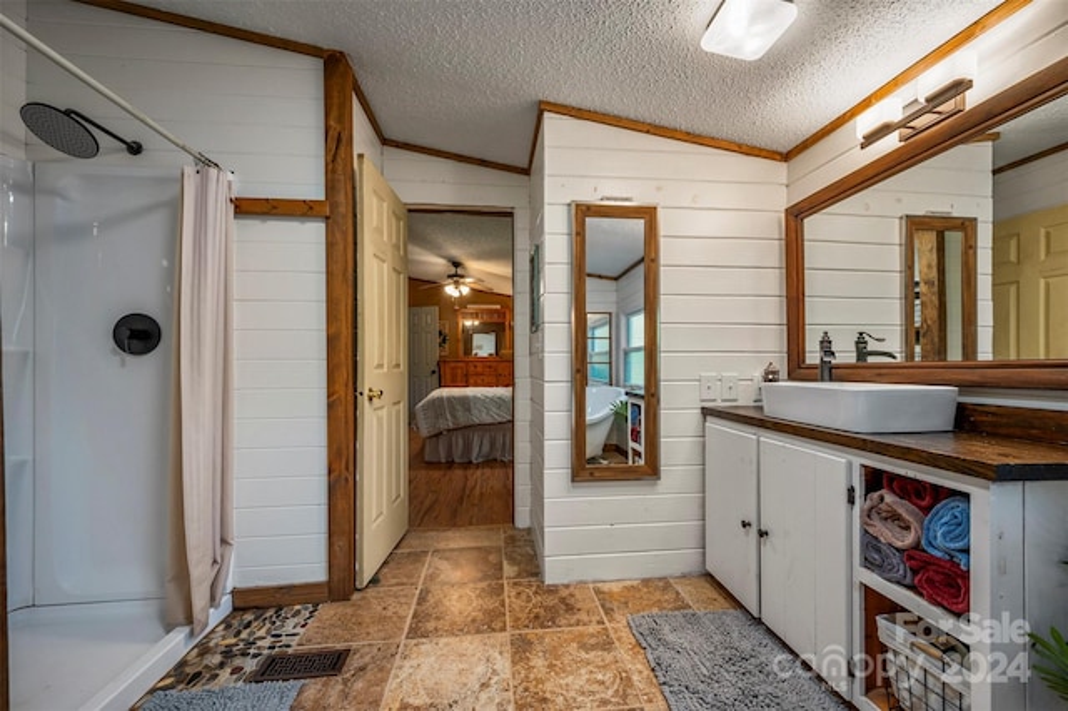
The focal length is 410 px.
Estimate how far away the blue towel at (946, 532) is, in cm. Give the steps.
Endpoints: (965, 496), (963, 569)
True size ≈ 17.4 cm
Size in pixels = √((965 - 963)² + (569 - 496)²) = 73 px
Depth = focal length × true size / size in pixels = 410 × 17.4 / 73 = 97.7 cm
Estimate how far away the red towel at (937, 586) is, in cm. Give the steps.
Endpoints: (904, 559), (970, 591)
True size ≈ 17.6 cm
Size in pixels = √((970 - 904)² + (591 - 559)²) = 73 px
Depth = focal length × true size / size in pixels = 410 × 17.6 / 73 = 98.8 cm
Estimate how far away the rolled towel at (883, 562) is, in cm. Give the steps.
Endpoints: (861, 531), (911, 587)
True size ≈ 20.9 cm
Size in pixels = √((911 - 861)² + (587 - 531)²) = 75 px
Depth = focal length × true size / size in pixels = 410 × 20.9 / 75 = 114.3 cm
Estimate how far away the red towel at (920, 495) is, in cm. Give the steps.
Endpoints: (882, 475), (950, 495)
True size ≈ 18.9 cm
Size in pixels = √((950 - 882)² + (495 - 475)²) = 71 px
Depth = focal length × true size / size in pixels = 410 × 18.9 / 71 = 109.1 cm
